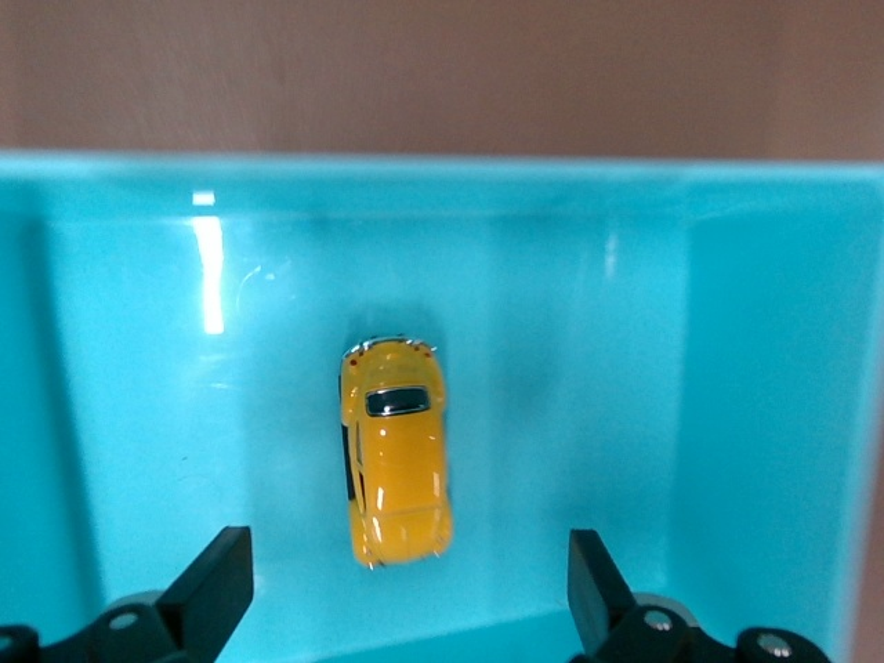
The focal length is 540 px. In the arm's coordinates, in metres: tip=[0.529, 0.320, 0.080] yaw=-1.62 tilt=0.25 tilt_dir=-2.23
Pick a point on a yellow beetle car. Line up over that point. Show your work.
Yellow beetle car: at (395, 466)
Spot straight below the gripper: (394, 466)
Error right in the picture ≈ 0.001 m
Error up in the picture ≈ 0.000 m
Picture right, in the arm's axes = (cos(yaw), sin(yaw)) = (cos(-1.62), sin(-1.62)) = (-0.049, -0.999)
Picture up, in the arm's axes = (-sin(yaw), cos(yaw)) = (0.999, -0.049)
Move = error right × picture right + error up × picture up = 0.001 × (-0.049, -0.999) + 0.000 × (0.999, -0.049) = (0.000, -0.001) m
New position = tip + move = (0.529, 0.320) + (0.000, -0.001) = (0.529, 0.319) m
Distance to move = √(0.000² + (-0.001)²) = 0.001 m
Already lined up (within 0.02 m)? 0.001 < 0.02, so yes
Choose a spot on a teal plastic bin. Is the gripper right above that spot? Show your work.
Teal plastic bin: at (746, 346)
Spot straight below the gripper: (394, 466)
Error right in the picture ≈ 0.162 m
Error up in the picture ≈ 0.037 m
Picture right, in the arm's axes = (cos(yaw), sin(yaw)) = (cos(-1.62), sin(-1.62)) = (-0.049, -0.999)
Picture up, in the arm's axes = (-sin(yaw), cos(yaw)) = (0.999, -0.049)
Move = error right × picture right + error up × picture up = 0.162 × (-0.049, -0.999) + 0.037 × (0.999, -0.049) = (0.029, -0.164) m
New position = tip + move = (0.529, 0.320) + (0.029, -0.164) = (0.558, 0.156) m
Distance to move = √(0.029² + (-0.164)²) = 0.167 m
Lined up (within 0.02 m)? 0.167 ≥ 0.02, so no
